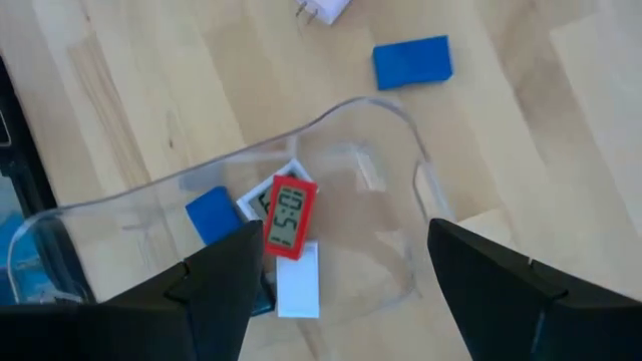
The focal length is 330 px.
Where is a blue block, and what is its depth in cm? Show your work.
Pixel: (411, 61)
Edges: (375, 69), (449, 57)
Size in pixels = √((449 - 375)² + (69 - 57)²) = 75 px
Actual size ≈ 6.3 cm
Distance from the camera = focal length · actual size / size in pixels = 330 · 6.3 / 75 = 27.7 cm
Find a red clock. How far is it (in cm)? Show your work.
Pixel: (293, 196)
Edges: (280, 255), (296, 179)
Size in pixels = √((296 - 280)² + (255 - 179)²) = 78 px
Actual size ≈ 6.1 cm
Distance from the camera = focal length · actual size / size in pixels = 330 · 6.1 / 78 = 25.8 cm
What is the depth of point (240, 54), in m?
0.297
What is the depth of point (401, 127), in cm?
28.8
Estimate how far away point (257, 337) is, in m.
0.293
